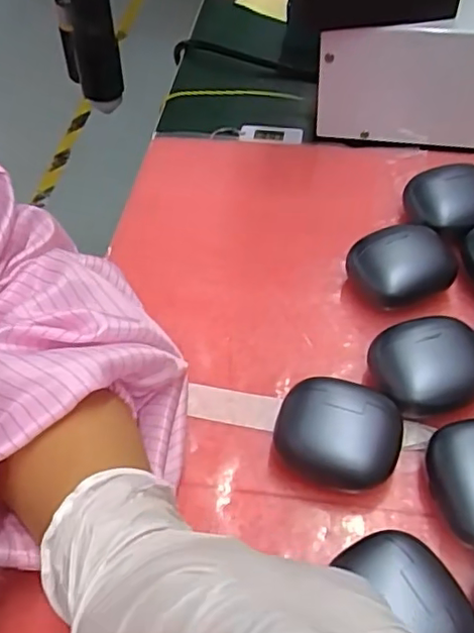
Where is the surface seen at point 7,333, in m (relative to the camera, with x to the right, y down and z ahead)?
(-0.089, 0.007, 0.235)

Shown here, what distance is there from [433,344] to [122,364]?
0.493 ft

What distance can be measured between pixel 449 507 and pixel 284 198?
0.225 meters

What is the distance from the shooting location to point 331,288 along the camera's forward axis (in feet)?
1.175

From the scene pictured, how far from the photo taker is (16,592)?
0.828 ft

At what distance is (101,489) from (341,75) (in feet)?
1.046

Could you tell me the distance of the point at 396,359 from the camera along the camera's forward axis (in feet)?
0.955

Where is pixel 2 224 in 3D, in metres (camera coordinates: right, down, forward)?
(-0.105, -0.041, 0.273)

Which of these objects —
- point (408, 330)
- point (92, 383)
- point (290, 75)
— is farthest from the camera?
point (290, 75)

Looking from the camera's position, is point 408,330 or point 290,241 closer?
point 408,330

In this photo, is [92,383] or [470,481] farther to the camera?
[470,481]

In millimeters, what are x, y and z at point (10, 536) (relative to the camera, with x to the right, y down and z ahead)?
(-91, 89, 242)

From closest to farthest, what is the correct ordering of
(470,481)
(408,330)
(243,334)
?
(470,481) < (408,330) < (243,334)

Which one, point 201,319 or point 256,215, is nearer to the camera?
point 201,319

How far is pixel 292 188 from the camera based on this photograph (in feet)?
1.336

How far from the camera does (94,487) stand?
0.197m

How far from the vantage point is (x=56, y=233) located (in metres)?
0.309

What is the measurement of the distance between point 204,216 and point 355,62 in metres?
0.138

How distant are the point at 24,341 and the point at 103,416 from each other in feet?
0.141

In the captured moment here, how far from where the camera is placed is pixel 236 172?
0.423 metres

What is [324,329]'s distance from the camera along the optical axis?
342 millimetres

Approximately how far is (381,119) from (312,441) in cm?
25.3

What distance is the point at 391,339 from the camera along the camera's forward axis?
29.7cm
